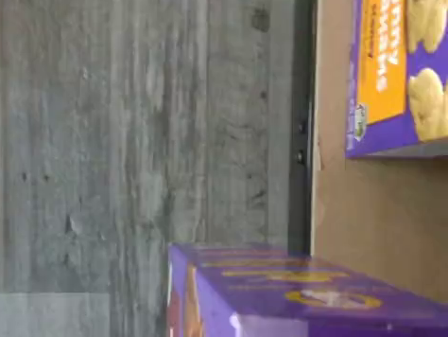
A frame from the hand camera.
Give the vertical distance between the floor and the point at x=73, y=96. 0.0 inches
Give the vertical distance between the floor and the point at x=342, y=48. 2.7 inches
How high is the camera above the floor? 17.4 inches
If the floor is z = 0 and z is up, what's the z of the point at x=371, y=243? 2.7 inches
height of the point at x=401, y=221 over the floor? 2.7 inches
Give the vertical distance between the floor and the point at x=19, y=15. 0.0 inches
